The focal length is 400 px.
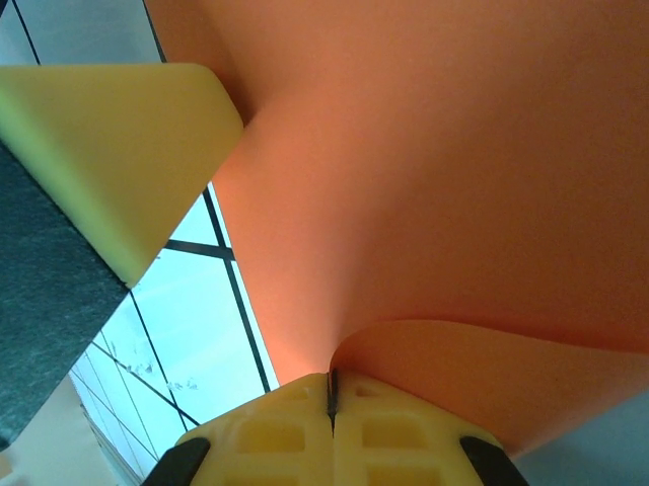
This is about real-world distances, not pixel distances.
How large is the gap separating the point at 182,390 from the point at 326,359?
5.05 inches

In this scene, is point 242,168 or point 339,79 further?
point 242,168

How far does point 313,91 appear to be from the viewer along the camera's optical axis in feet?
0.231

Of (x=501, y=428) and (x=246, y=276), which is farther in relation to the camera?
(x=246, y=276)

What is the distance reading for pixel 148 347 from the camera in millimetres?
209

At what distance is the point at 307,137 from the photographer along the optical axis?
7.5cm

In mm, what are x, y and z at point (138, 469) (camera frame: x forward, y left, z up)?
(419, 196, -235)

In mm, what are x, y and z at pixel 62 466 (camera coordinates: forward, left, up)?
(587, 387, -324)

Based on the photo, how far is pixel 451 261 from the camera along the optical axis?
0.211ft

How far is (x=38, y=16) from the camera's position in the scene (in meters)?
0.143

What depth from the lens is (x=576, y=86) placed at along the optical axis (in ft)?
0.147

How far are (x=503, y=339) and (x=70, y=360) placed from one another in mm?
69

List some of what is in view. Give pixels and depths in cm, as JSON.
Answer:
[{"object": "paper", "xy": [456, 182], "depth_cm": 5.9}]

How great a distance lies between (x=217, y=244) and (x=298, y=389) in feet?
0.172

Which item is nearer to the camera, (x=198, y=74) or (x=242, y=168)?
(x=198, y=74)

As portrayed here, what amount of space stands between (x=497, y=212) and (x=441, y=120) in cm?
1.5

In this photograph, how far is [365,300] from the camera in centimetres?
8.1

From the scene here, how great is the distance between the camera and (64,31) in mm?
132
